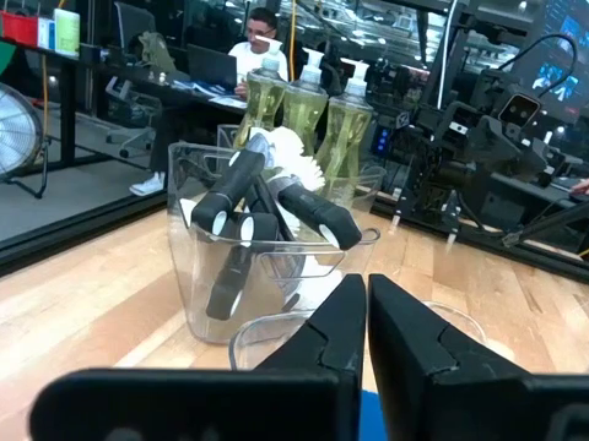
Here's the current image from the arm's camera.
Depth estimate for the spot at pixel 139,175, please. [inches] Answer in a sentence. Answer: Looking through the camera, the spot at pixel 139,175 is about 115.6 inches away.
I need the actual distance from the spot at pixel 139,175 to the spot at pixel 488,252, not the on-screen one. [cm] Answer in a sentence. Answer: The 3D distance between the spot at pixel 139,175 and the spot at pixel 488,252 comes to 268.1 centimetres.
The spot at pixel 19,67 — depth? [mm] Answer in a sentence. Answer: The distance from the camera to the spot at pixel 19,67 is 3370 millimetres.
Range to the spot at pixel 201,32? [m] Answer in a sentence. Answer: From the viewpoint of this photo, the spot at pixel 201,32 is 3.577 metres away.
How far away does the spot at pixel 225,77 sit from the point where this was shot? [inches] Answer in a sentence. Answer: The camera is separated from the spot at pixel 225,77 by 91.8 inches.
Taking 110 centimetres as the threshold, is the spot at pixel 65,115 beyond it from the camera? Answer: Yes
